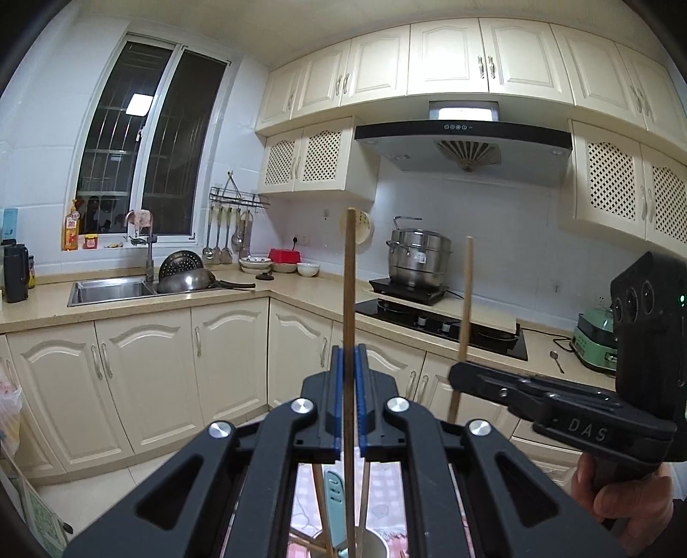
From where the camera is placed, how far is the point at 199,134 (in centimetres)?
132.0

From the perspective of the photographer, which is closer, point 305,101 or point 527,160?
point 527,160

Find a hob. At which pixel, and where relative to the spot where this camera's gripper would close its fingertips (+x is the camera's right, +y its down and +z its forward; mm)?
(438, 326), offset (346, 114, 813)

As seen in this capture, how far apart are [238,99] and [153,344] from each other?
63.23 inches

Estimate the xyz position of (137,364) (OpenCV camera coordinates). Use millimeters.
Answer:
(-819, 302, 765)

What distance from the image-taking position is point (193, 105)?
1194 millimetres

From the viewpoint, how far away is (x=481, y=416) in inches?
29.49

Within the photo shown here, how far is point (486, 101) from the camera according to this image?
0.790 meters

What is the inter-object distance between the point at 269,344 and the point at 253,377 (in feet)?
0.681

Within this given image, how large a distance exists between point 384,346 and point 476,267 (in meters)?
0.704

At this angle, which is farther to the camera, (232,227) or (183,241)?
(232,227)

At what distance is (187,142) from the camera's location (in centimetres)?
127.3

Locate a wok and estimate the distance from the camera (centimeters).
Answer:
(189, 279), 107.7 centimeters

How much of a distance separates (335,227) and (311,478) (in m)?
1.569

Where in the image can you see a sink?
[112, 290]

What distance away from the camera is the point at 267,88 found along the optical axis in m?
1.459

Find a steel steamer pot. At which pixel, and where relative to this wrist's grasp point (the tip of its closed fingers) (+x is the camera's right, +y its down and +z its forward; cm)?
(419, 258), offset (30.3, -15.5, 93.6)

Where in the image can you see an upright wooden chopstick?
(349, 292)

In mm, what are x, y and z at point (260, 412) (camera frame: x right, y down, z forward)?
(-521, 761, 1424)

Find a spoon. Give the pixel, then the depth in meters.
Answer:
[555,357], 0.741 meters

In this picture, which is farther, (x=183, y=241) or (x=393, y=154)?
(x=183, y=241)

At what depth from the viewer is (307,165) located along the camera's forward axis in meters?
1.440

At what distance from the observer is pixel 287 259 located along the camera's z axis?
182.3cm
